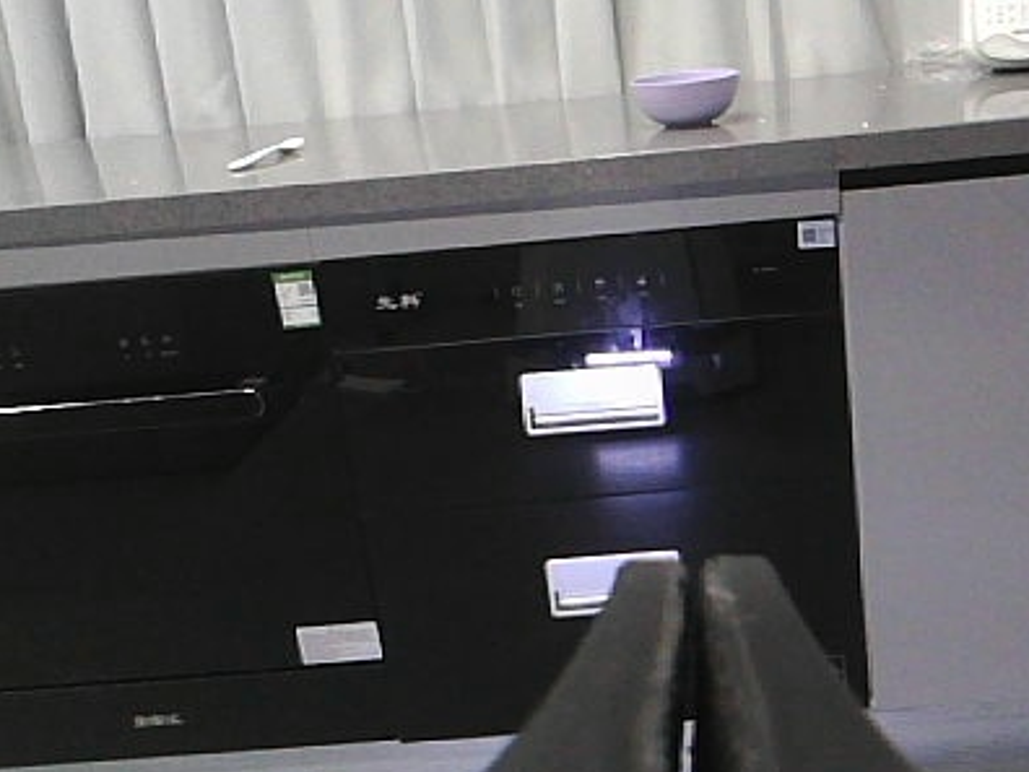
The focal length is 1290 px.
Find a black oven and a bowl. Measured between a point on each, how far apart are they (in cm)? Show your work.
Black oven: at (570, 409), depth ≈ 147.9 cm
Bowl: at (684, 97), depth ≈ 148.0 cm
Gap in the image plane ≈ 38.1 cm
Depth gap = 148.0 - 147.9 = 0.1 cm
Total distance = sqrt(gap in the image plane^2 + depth gap^2) = sqrt(38.1^2 + 0.1^2) = 38.1 cm
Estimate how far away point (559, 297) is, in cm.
143.8
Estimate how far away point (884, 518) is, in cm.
150.5
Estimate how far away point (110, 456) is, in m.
1.501
